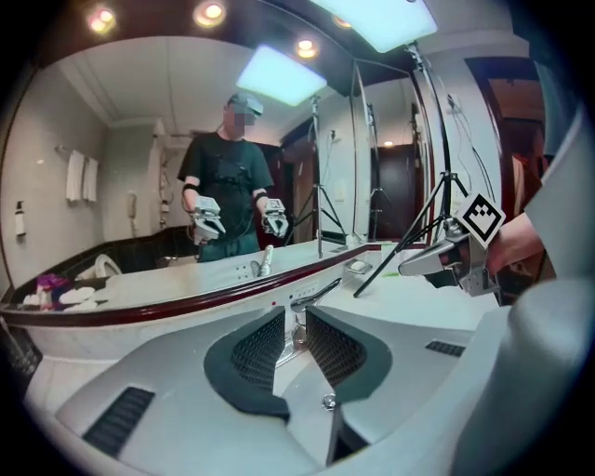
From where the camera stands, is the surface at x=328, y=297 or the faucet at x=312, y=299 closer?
The faucet at x=312, y=299.
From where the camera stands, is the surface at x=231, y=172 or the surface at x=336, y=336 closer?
The surface at x=336, y=336.
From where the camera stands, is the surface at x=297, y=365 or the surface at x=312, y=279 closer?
The surface at x=297, y=365.
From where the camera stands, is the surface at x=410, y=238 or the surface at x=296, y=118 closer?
The surface at x=410, y=238.
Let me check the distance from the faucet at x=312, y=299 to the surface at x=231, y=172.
~78.3 centimetres.
